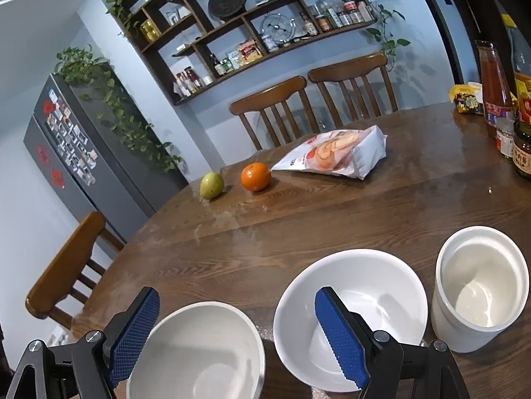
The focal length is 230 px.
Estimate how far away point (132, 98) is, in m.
1.236
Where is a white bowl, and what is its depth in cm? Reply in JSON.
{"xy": [370, 300], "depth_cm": 17.4}
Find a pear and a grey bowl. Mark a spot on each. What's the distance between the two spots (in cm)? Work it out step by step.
Pear: pixel (211, 184), depth ≈ 51.8 cm
Grey bowl: pixel (199, 374), depth ≈ 19.3 cm
Difference across the image ≈ 24.6 cm
Depth difference = 51.8 − 19.3 = 32.5 cm
Distance = √(difference across the image² + depth difference²) = √(24.6² + 32.5²) = 40.8 cm
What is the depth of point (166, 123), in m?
1.326
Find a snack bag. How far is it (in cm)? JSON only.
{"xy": [337, 155], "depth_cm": 31.5}
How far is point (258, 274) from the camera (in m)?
0.287
